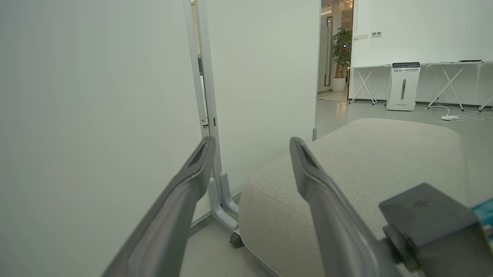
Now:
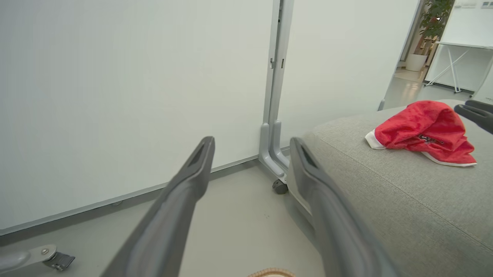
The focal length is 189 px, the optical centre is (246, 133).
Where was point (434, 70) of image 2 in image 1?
[352, 89]
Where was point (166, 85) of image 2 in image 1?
[96, 172]
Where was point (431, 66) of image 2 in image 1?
[350, 86]
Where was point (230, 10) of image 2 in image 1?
[153, 90]
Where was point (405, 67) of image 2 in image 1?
[332, 90]
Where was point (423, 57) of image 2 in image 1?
[343, 79]
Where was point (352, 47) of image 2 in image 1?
[274, 94]
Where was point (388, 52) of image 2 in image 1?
[306, 90]
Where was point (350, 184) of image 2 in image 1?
[285, 231]
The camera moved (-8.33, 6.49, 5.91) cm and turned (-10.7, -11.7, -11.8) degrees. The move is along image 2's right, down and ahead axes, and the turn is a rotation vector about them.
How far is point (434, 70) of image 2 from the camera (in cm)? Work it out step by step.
In image 1: (352, 89)
Lens distortion: too large to triangulate
Estimated depth ≈ 301.5 cm
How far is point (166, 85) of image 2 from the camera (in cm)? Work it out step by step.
In image 1: (96, 172)
Lens distortion: small
With the camera's turn undone = (96, 172) rotated by (10.7, 11.7, 11.8) degrees = (151, 110)
Disparity in y = 110 - 85 = 25 px
Pixels from centre = 110 - 133 = -23 px
Depth = (focal length × move down - pixels from centre × move ahead) / disparity = (189 × 6.49 - (-23) × 5.91) / 25 = (1226.61 - (-135.93)) / 25 = 1362.54 / 25 = 54.5 cm
